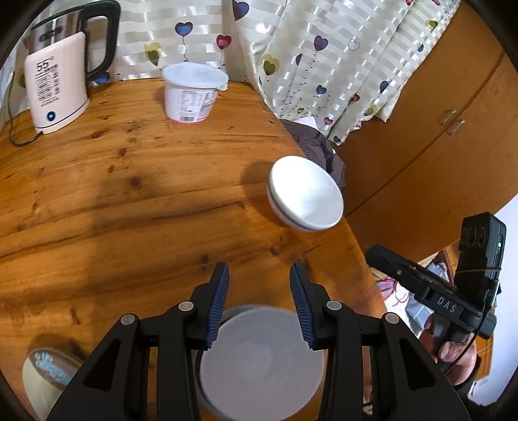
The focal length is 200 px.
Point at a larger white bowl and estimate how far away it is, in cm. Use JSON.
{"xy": [304, 192], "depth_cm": 29.2}
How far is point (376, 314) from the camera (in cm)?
26.9
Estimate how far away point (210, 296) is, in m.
0.087
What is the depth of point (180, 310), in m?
0.075
